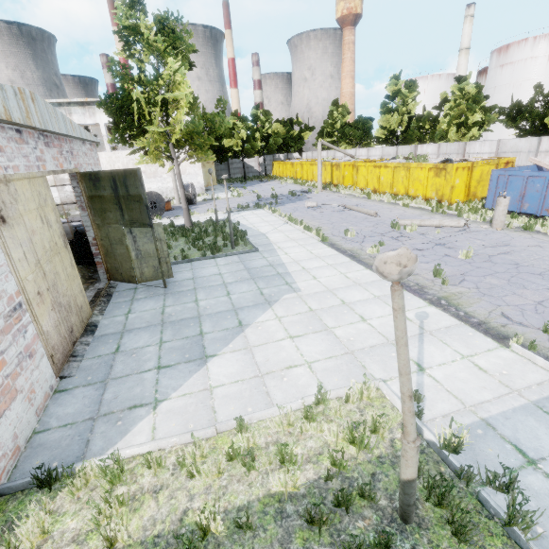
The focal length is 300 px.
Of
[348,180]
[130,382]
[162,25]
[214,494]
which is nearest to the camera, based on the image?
[214,494]

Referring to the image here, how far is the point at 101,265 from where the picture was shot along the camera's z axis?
1095cm

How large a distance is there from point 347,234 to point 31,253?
12356 mm

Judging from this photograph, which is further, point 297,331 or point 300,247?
point 300,247

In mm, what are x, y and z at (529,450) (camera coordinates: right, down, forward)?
(3546, 2443, 4250)

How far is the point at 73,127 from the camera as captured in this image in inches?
365

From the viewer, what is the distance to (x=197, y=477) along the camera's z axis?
4172 millimetres

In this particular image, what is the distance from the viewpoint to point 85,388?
236 inches

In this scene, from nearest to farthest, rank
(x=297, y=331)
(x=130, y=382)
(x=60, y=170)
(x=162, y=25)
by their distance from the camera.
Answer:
1. (x=130, y=382)
2. (x=297, y=331)
3. (x=60, y=170)
4. (x=162, y=25)

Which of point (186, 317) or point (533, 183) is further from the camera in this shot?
point (533, 183)

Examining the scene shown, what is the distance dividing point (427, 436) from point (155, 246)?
28.2ft

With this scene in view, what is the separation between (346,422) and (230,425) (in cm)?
183

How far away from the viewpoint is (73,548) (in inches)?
137

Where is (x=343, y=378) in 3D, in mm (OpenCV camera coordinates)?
(1317, 1986, 5794)

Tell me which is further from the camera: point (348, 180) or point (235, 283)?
point (348, 180)

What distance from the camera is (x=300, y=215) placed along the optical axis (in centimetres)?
2044

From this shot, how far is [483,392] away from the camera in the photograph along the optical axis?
526 cm

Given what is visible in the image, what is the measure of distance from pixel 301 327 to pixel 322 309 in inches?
42.1

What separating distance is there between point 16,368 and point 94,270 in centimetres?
828

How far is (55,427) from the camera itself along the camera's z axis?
513 cm

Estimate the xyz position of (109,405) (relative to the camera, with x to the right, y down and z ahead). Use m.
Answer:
(-3.04, 2.42, 5.52)

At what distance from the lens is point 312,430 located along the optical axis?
4.70 m

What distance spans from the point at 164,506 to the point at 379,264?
4050mm
